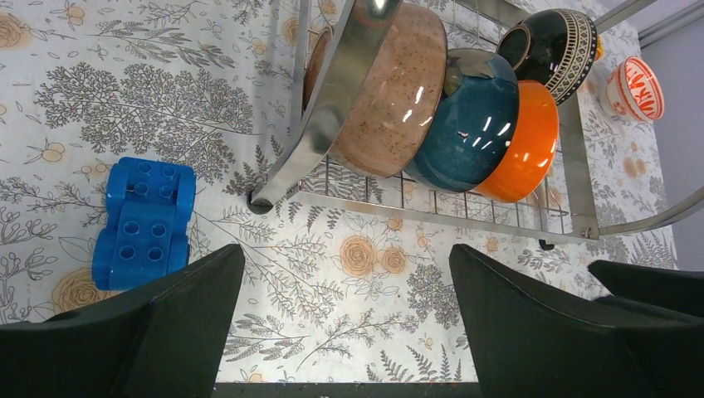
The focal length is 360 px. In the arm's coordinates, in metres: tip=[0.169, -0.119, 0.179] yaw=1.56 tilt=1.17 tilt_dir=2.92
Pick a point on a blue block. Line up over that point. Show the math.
Blue block: pixel (143, 249)
Where the gripper would land: (257, 269)
Gap right in the image: about -0.084 m
Gap up in the image: about 0.008 m
Image right, in the arm's axes = (cos(yaw), sin(yaw)) = (cos(1.56), sin(1.56)) = (0.011, 1.000)
Image up, in the arm's axes = (-sin(yaw), cos(yaw)) = (-1.000, 0.011)
Move = gap right * image right + gap up * image up = -0.084 * (0.011, 1.000) + 0.008 * (-1.000, 0.011) = (-0.009, -0.084) m
New position = tip + move = (0.169, -0.119) + (-0.009, -0.084) = (0.160, -0.203) m
Distance to move = sqrt((-0.009)^2 + (-0.084)^2) = 0.084 m
Lined up before moving (within 0.02 m)? 0.084 >= 0.02, so no
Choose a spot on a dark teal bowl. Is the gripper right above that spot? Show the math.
Dark teal bowl: pixel (462, 149)
Where the gripper would land: (257, 269)
Gap right in the image: about 0.115 m
Gap up in the image: about 0.083 m
Image right, in the arm's axes = (cos(yaw), sin(yaw)) = (cos(1.56), sin(1.56)) = (0.011, 1.000)
Image up, in the arm's axes = (-sin(yaw), cos(yaw)) = (-1.000, 0.011)
Move = gap right * image right + gap up * image up = 0.115 * (0.011, 1.000) + 0.083 * (-1.000, 0.011) = (-0.082, 0.116) m
New position = tip + move = (0.169, -0.119) + (-0.082, 0.116) = (0.087, -0.003) m
Distance to move = sqrt((-0.082)^2 + 0.116^2) = 0.142 m
Lined up (within 0.02 m)? 0.142 >= 0.02, so no
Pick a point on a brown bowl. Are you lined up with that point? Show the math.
Brown bowl: pixel (387, 123)
Where the gripper would land: (257, 269)
Gap right in the image: about 0.044 m
Gap up in the image: about 0.082 m
Image right, in the arm's axes = (cos(yaw), sin(yaw)) = (cos(1.56), sin(1.56)) = (0.011, 1.000)
Image up, in the arm's axes = (-sin(yaw), cos(yaw)) = (-1.000, 0.011)
Move = gap right * image right + gap up * image up = 0.044 * (0.011, 1.000) + 0.082 * (-1.000, 0.011) = (-0.082, 0.045) m
New position = tip + move = (0.169, -0.119) + (-0.082, 0.045) = (0.087, -0.074) m
Distance to move = sqrt((-0.082)^2 + 0.045^2) = 0.094 m
Lined up (within 0.02 m)? 0.094 >= 0.02, so no
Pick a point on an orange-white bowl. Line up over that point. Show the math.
Orange-white bowl: pixel (519, 173)
Where the gripper would land: (257, 269)
Gap right in the image: about 0.184 m
Gap up in the image: about 0.078 m
Image right, in the arm's axes = (cos(yaw), sin(yaw)) = (cos(1.56), sin(1.56)) = (0.011, 1.000)
Image up, in the arm's axes = (-sin(yaw), cos(yaw)) = (-1.000, 0.011)
Move = gap right * image right + gap up * image up = 0.184 * (0.011, 1.000) + 0.078 * (-1.000, 0.011) = (-0.076, 0.185) m
New position = tip + move = (0.169, -0.119) + (-0.076, 0.185) = (0.093, 0.066) m
Distance to move = sqrt((-0.076)^2 + 0.185^2) = 0.200 m
Lined up before moving (within 0.02 m)? 0.200 >= 0.02, so no
